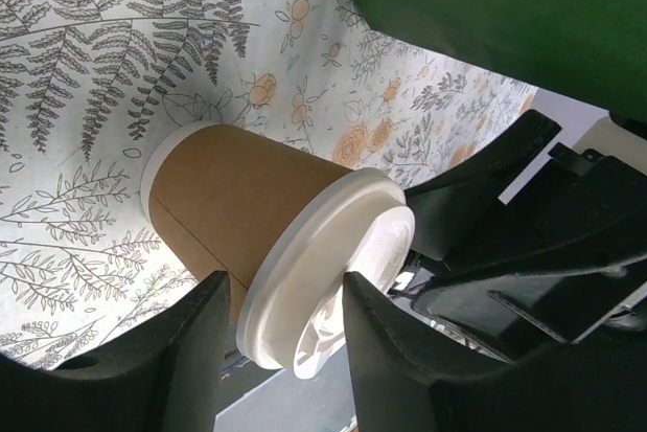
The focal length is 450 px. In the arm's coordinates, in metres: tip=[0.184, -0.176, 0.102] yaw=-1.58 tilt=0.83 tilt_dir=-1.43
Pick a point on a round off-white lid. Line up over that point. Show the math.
Round off-white lid: pixel (348, 233)
Spot straight below the gripper: (264, 257)
Error right in the picture ~ 0.018 m
Error up in the picture ~ 0.012 m
Picture right, in the arm's axes = (cos(yaw), sin(yaw)) = (cos(-1.58), sin(-1.58)) = (-0.009, -1.000)
Picture up, in the arm's axes = (-sin(yaw), cos(yaw)) = (1.000, -0.009)
Move = error right * picture right + error up * picture up = 0.018 * (-0.009, -1.000) + 0.012 * (1.000, -0.009) = (0.012, -0.018) m
Target = tip + move = (0.184, -0.176) + (0.012, -0.018) = (0.196, -0.194) m
Distance to move = sqrt(0.012**2 + (-0.018)**2) = 0.022 m
Lined up before the move (within 0.02 m)? 0.022 >= 0.02, so no
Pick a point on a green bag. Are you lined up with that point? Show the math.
Green bag: pixel (606, 31)
Spot straight below the gripper: (264, 257)
Error right in the picture ~ 0.117 m
Error up in the picture ~ 0.057 m
Picture right, in the arm's axes = (cos(yaw), sin(yaw)) = (cos(-1.58), sin(-1.58)) = (-0.009, -1.000)
Picture up, in the arm's axes = (-sin(yaw), cos(yaw)) = (1.000, -0.009)
Move = error right * picture right + error up * picture up = 0.117 * (-0.009, -1.000) + 0.057 * (1.000, -0.009) = (0.056, -0.118) m
Target = tip + move = (0.184, -0.176) + (0.056, -0.118) = (0.240, -0.294) m
Distance to move = sqrt(0.056**2 + (-0.118)**2) = 0.131 m
Lined up (within 0.02 m)? 0.131 >= 0.02, so no
